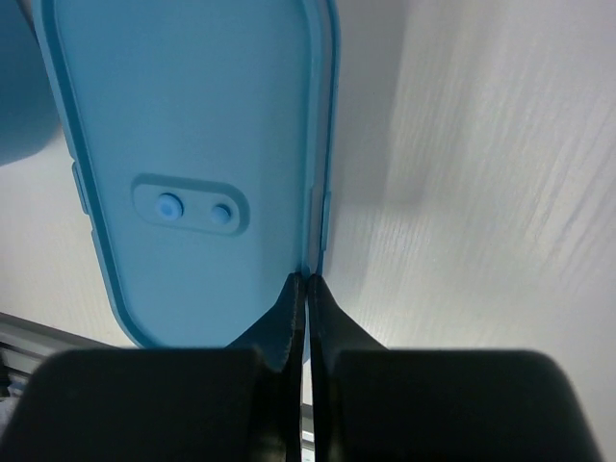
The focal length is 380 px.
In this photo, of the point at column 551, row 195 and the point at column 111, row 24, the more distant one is the point at column 551, row 195.
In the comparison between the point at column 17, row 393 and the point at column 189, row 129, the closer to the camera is the point at column 189, row 129.
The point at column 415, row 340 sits 20.5 cm from the camera.
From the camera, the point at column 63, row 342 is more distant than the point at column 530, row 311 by 10.1 cm.
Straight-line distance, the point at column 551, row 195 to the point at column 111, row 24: 17.7 cm.
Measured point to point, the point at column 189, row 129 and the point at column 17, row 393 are 34.4 cm apart.
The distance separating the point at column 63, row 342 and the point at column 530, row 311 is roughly 31.5 cm.
